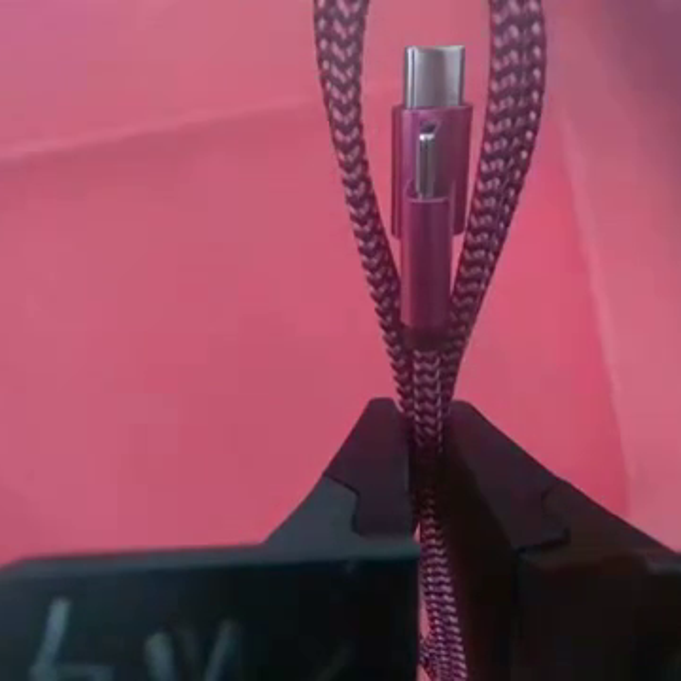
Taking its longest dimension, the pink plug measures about 39 mm.
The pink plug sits 78 mm from the camera.
